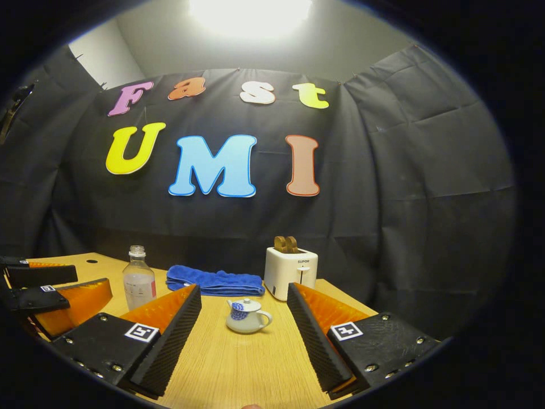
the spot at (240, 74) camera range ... 37 in.
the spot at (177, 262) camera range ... 25 in.
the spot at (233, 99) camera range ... 33 in.
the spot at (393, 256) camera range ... 21 in.
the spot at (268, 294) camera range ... 20 in.
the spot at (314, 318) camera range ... 4 in.
